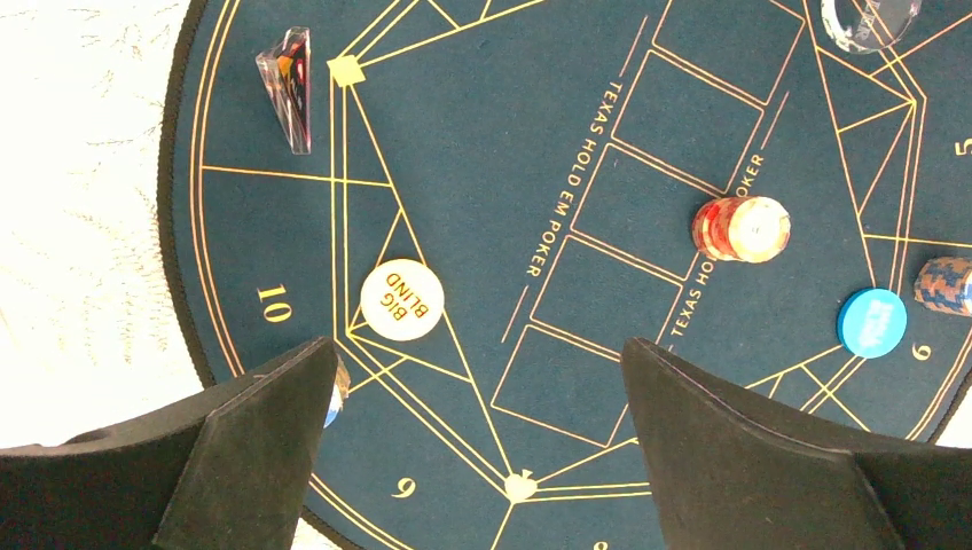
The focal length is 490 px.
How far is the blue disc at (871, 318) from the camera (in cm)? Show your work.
Physical size ≈ 5.0 cm
Edge pixels: (871, 289), (871, 358)
Size in the image = 358 − 289 = 69 px
Distance = focal length × physical size ÷ size in the image = 490 × 5.0 ÷ 69 = 35.5 cm
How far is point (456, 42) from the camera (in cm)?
29.1
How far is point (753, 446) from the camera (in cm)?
7.7
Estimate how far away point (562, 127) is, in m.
0.306
